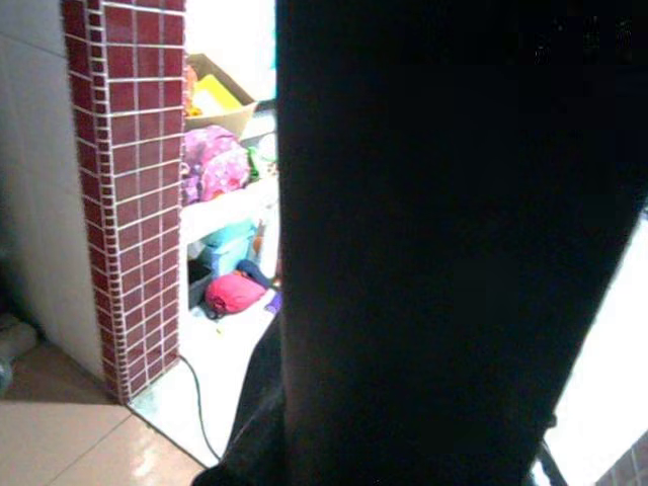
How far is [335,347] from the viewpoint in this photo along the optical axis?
0.061 metres

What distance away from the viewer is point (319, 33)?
0.049 metres

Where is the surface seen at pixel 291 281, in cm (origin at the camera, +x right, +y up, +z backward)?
(-0.5, -0.6, -6.1)

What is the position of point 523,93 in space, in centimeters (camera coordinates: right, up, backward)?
(2.4, 1.7, -4.8)

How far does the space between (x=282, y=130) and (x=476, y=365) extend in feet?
0.138

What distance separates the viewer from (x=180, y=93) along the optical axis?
71.0cm

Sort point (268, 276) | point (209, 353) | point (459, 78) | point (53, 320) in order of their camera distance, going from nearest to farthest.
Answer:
point (459, 78), point (53, 320), point (209, 353), point (268, 276)

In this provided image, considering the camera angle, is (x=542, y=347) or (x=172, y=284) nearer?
(x=542, y=347)

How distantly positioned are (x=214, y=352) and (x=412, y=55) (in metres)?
1.132

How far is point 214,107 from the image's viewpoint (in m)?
1.141

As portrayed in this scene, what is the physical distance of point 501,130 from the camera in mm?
49

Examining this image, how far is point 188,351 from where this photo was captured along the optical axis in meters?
1.077

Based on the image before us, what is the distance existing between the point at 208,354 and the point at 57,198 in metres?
0.539

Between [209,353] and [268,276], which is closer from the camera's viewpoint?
[209,353]

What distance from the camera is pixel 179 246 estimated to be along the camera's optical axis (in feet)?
3.030

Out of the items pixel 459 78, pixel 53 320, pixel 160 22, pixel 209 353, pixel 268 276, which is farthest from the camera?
pixel 268 276

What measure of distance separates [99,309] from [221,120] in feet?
1.819

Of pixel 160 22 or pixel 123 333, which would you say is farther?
pixel 123 333

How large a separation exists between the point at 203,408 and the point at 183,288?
285 mm

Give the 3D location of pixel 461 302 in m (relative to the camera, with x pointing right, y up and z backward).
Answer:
(0.019, -0.009, -0.056)

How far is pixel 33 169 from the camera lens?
749mm

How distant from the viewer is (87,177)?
665 millimetres
